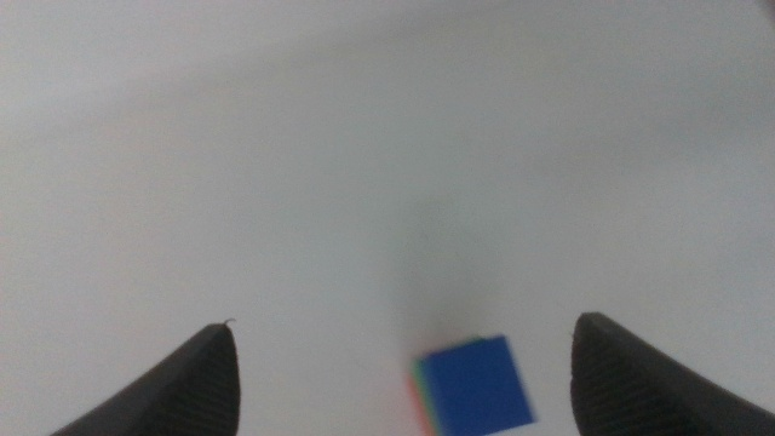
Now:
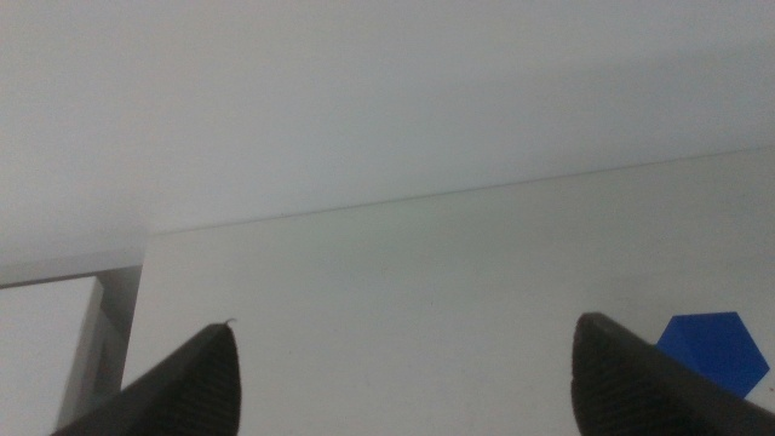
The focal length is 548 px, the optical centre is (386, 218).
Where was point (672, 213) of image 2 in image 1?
[497, 103]
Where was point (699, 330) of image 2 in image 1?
[465, 369]
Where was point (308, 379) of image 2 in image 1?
[25, 408]
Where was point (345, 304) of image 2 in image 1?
[72, 290]
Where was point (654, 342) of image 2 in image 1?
[457, 292]
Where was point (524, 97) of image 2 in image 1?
out of view
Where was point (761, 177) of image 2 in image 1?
[608, 37]
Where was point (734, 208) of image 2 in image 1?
[571, 88]
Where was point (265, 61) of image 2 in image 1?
out of view
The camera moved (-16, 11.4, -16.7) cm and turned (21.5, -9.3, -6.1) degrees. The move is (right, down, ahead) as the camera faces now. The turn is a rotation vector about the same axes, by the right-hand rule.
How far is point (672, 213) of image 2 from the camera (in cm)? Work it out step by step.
Same point in image 1: (497, 103)
Lens distortion: small
With the camera's turn undone = (497, 103) rotated by (-21.5, 9.3, 6.1) degrees = (595, 329)
Disparity in y = 329 − 213 = 116 px
Pixels from centre = 329 − 218 = 111 px
Depth = (focal length × move down − pixels from centre × move ahead) / disparity = (548 × 11.4 − 111 × (-16.7)) / 116 = (6247.2 − (-1853.7)) / 116 = 8100.9 / 116 = 69.8 cm
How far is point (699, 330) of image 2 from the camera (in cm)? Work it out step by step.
Same point in image 1: (465, 369)
Lens distortion: small
With the camera's turn undone = (465, 369) rotated by (-21.5, 9.3, 6.1) degrees = (553, 658)
Disparity in y = 658 − 330 = 328 px
Pixels from centre = 658 − 218 = 440 px
Depth = (focal length × move down − pixels from centre × move ahead) / disparity = (548 × 11.4 − 440 × (-16.7)) / 328 = (6247.2 − (-7348)) / 328 = 13595.2 / 328 = 41.4 cm
